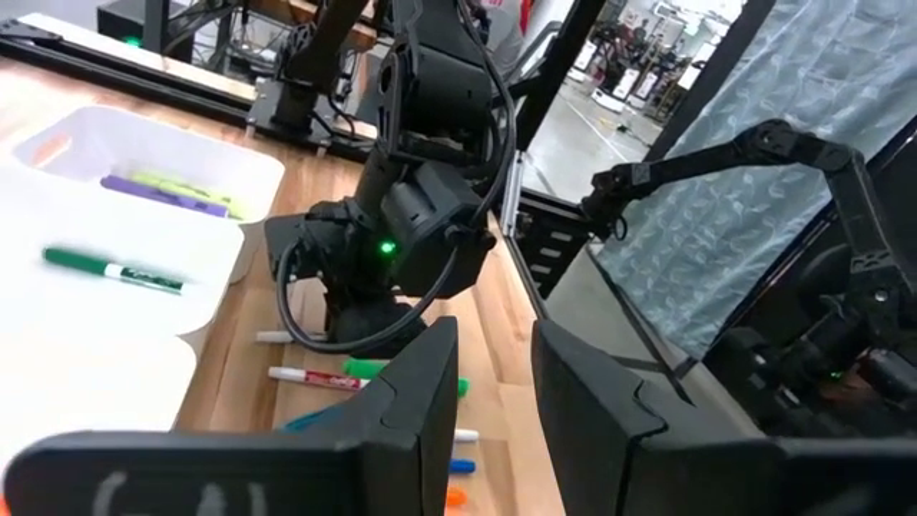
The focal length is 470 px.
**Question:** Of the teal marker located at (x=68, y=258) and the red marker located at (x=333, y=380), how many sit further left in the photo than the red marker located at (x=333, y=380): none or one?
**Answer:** one

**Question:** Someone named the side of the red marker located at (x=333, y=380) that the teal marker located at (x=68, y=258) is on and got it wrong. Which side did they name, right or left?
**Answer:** right

